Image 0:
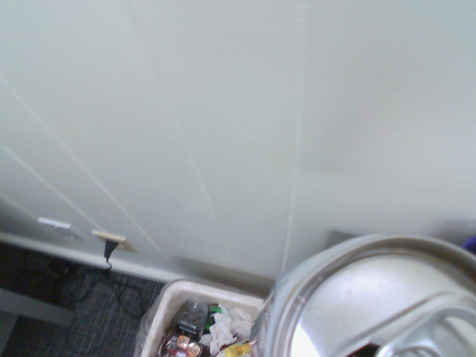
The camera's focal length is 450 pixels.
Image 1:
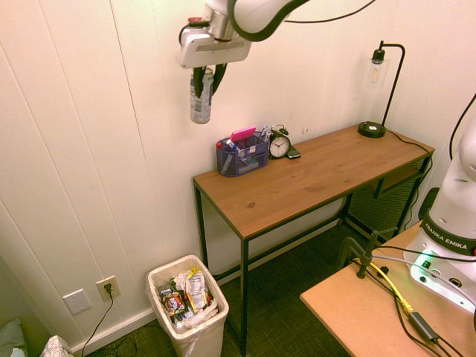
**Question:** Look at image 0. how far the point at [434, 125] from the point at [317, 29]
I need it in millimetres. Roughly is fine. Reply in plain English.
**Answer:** Somewhere around 119 millimetres.

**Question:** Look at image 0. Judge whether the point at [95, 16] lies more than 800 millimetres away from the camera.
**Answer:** no

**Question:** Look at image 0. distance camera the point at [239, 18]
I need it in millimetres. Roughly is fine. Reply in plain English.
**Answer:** It's 299 millimetres away.

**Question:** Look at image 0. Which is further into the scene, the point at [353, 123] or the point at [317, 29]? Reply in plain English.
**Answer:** It's the point at [353, 123].

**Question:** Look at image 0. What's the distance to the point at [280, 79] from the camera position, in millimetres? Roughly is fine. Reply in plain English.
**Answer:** Around 338 millimetres.

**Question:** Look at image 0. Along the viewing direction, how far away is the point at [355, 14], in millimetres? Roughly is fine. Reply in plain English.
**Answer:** I'd estimate 276 millimetres.

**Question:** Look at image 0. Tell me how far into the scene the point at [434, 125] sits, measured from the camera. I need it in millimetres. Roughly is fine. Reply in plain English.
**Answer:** Close to 338 millimetres.

